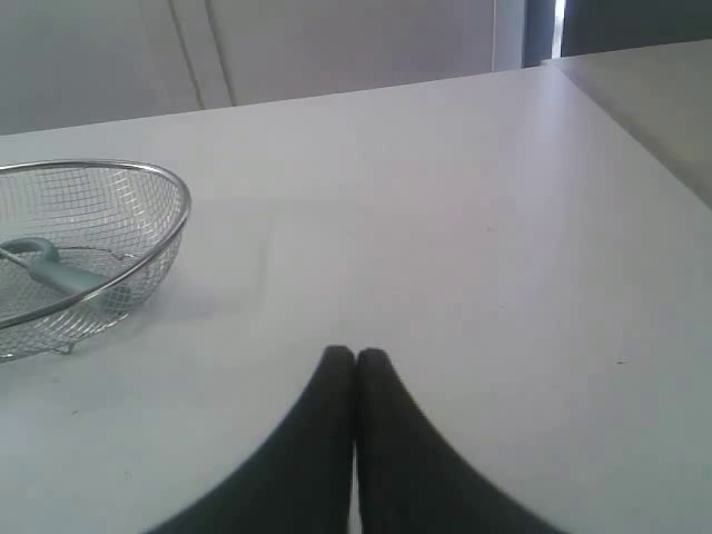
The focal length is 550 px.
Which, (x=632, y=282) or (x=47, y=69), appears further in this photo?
(x=47, y=69)

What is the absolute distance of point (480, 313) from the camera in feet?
1.181

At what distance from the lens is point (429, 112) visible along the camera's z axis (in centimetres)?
63.4

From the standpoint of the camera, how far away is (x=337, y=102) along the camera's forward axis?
692mm

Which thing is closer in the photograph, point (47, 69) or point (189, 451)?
point (189, 451)

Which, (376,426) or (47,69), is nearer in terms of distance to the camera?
(376,426)

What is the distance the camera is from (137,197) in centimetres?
45.4

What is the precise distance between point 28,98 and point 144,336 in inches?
38.63

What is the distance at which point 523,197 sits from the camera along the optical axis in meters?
0.467

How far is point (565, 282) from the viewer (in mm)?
375

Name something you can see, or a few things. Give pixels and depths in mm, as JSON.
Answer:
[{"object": "peeler", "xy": [61, 275], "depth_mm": 409}, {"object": "basket", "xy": [157, 250], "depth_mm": 351}]

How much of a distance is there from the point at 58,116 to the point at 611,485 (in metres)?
1.219

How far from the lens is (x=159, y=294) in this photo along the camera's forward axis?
415 millimetres

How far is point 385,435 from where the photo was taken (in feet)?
0.267

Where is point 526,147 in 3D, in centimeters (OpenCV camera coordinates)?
(16.8, -9.4, 53.8)

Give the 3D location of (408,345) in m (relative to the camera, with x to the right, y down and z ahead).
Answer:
(0.034, 0.064, 0.345)

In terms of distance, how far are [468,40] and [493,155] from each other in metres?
0.673

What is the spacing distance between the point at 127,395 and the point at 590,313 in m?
0.292
